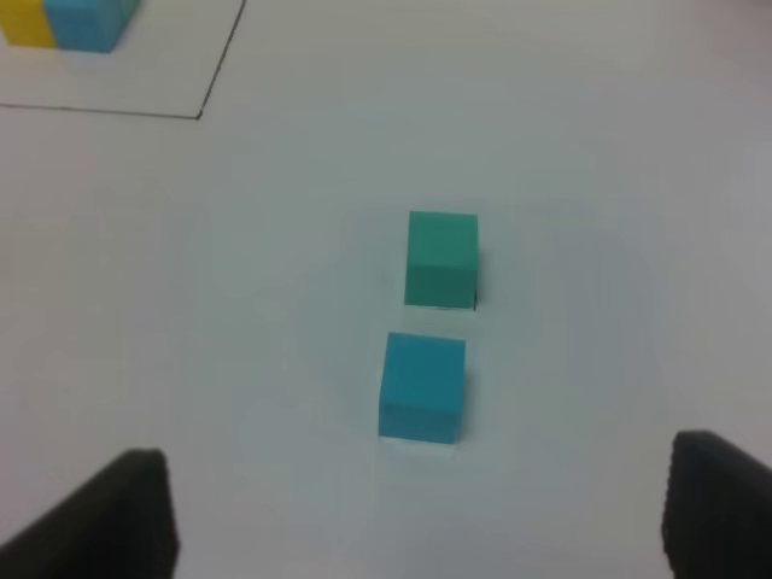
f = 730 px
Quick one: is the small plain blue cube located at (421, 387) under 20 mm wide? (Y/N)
N
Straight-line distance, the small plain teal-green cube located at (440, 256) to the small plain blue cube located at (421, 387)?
85 mm
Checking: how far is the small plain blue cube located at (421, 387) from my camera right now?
358 mm
